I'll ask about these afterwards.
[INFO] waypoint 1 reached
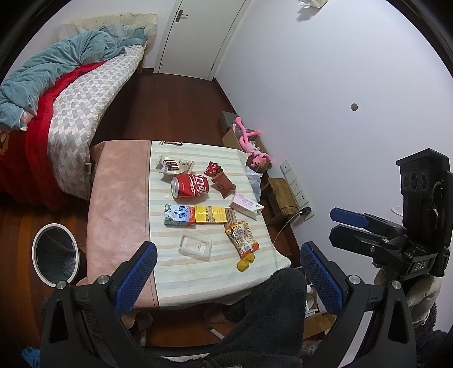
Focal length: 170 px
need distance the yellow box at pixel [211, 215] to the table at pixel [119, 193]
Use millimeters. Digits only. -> 294
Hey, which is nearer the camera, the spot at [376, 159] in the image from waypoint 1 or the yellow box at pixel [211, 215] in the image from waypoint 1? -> yellow box at pixel [211, 215] in the image from waypoint 1
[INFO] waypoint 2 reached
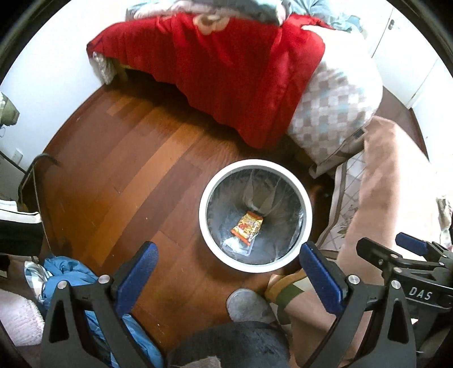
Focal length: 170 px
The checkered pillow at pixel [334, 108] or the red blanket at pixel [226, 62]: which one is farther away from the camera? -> red blanket
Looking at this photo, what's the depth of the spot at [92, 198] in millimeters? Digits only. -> 629
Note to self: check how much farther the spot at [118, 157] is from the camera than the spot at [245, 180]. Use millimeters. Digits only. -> 263
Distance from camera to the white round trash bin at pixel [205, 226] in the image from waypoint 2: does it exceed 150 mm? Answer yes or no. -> yes
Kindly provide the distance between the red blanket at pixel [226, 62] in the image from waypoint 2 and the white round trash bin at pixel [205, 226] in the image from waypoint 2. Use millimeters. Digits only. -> 475
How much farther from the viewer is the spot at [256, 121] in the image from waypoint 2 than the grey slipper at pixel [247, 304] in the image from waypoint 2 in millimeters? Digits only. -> 88
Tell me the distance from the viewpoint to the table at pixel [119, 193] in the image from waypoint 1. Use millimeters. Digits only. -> 450
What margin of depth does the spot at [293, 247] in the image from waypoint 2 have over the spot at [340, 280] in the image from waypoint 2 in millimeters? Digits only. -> 279
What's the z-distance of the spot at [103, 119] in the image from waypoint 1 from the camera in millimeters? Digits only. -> 1116
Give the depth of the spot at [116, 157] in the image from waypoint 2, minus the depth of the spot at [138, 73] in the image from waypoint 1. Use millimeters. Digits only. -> -1066
